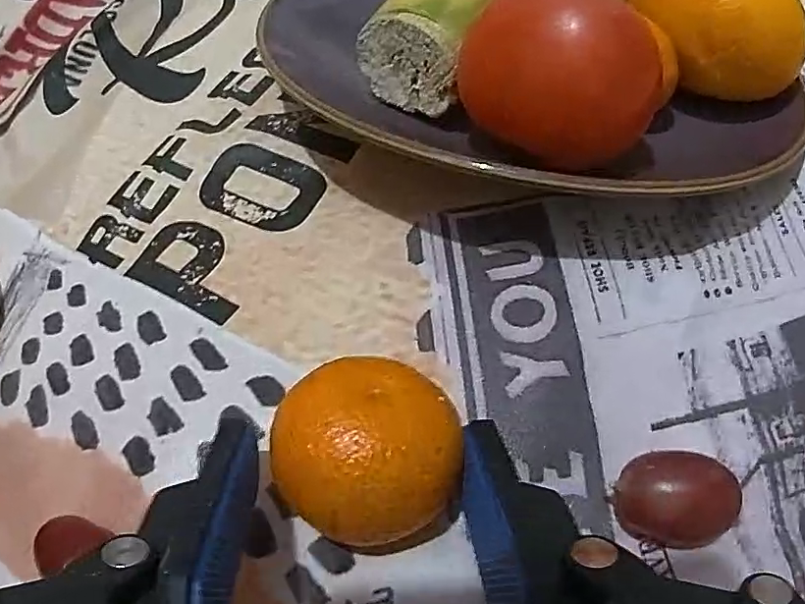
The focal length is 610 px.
Input: Judging by the image, how wide do you think the small orange located at 366,447 is?
Output: 3.7 centimetres.
Input: From this vantage point, how far off is the dark plate located at 332,54?
Output: 19.4 centimetres.
Input: Distance of the dark plate located at 332,54 relative to the tomato located at 553,74?
Output: 9.3 centimetres.
